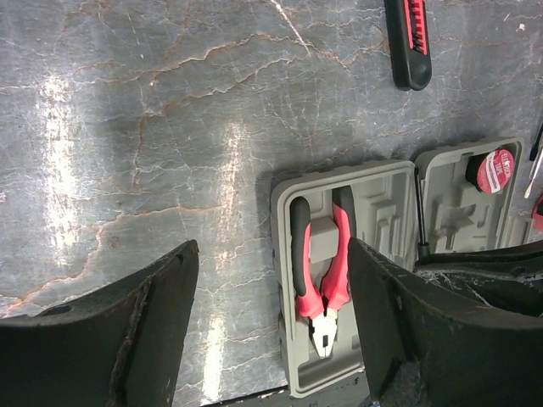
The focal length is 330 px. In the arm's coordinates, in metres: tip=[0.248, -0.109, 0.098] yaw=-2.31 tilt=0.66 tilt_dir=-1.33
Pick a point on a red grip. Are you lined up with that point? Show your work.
Red grip: pixel (310, 305)
Where the gripper would land, going straight down: (220, 194)
Error right in the picture ≈ 0.060 m
Error up in the picture ≈ -0.093 m
Picture right, in the arm's axes = (cos(yaw), sin(yaw)) = (cos(-2.31), sin(-2.31)) = (-0.674, -0.739)
Picture up, in the arm's axes = (-sin(yaw), cos(yaw)) = (0.739, -0.674)
Move = error right * picture right + error up * picture up = 0.060 * (-0.674, -0.739) + (-0.093) * (0.739, -0.674) = (-0.109, 0.018) m
Target = tip + move = (0.248, -0.109) + (-0.109, 0.018) = (0.139, -0.091) m
Distance to move = sqrt((-0.109)^2 + 0.018^2) = 0.110 m
Lined up (within 0.02 m)? 0.110 >= 0.02, so no
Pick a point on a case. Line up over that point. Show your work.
Case: pixel (467, 218)
Where the gripper would land, going straight down: (220, 194)
Error right in the picture ≈ 0.245 m
Error up in the picture ≈ -0.053 m
Picture right, in the arm's axes = (cos(yaw), sin(yaw)) = (cos(-2.31), sin(-2.31)) = (-0.674, -0.739)
Picture up, in the arm's axes = (-sin(yaw), cos(yaw)) = (0.739, -0.674)
Move = error right * picture right + error up * picture up = 0.245 * (-0.674, -0.739) + (-0.053) * (0.739, -0.674) = (-0.204, -0.145) m
Target = tip + move = (0.248, -0.109) + (-0.204, -0.145) = (0.044, -0.254) m
Distance to move = sqrt((-0.204)^2 + (-0.145)^2) = 0.250 m
Lined up before moving (within 0.02 m)? 0.250 >= 0.02, so no
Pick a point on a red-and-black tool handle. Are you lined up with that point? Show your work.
Red-and-black tool handle: pixel (405, 14)
Where the gripper would land, going straight down: (220, 194)
Error right in the picture ≈ 0.129 m
Error up in the picture ≈ 0.116 m
Picture right, in the arm's axes = (cos(yaw), sin(yaw)) = (cos(-2.31), sin(-2.31)) = (-0.674, -0.739)
Picture up, in the arm's axes = (-sin(yaw), cos(yaw)) = (0.739, -0.674)
Move = error right * picture right + error up * picture up = 0.129 * (-0.674, -0.739) + 0.116 * (0.739, -0.674) = (-0.001, -0.174) m
Target = tip + move = (0.248, -0.109) + (-0.001, -0.174) = (0.247, -0.283) m
Distance to move = sqrt((-0.001)^2 + (-0.174)^2) = 0.174 m
Lined up (within 0.02 m)? 0.174 >= 0.02, so no
